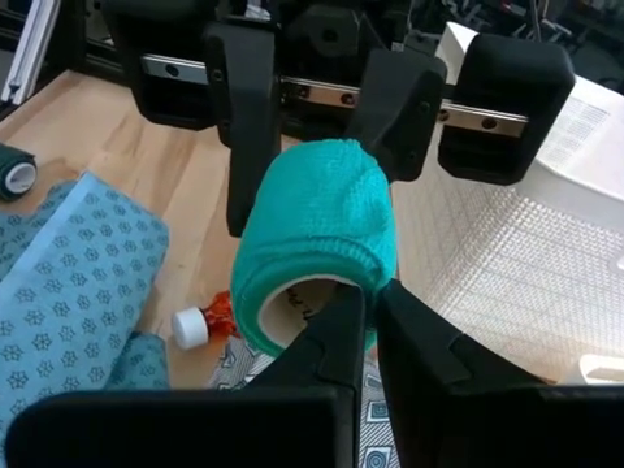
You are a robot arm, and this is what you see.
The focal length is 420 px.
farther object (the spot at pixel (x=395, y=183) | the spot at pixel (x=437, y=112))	The spot at pixel (x=395, y=183)
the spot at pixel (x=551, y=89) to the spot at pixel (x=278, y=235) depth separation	50 mm
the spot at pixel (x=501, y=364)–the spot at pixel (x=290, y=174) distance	77 mm
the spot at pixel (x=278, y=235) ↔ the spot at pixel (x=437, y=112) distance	97 mm
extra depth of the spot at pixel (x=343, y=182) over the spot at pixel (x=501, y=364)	53 mm
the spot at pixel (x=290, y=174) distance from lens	120 mm
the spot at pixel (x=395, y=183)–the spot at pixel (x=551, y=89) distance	431 mm
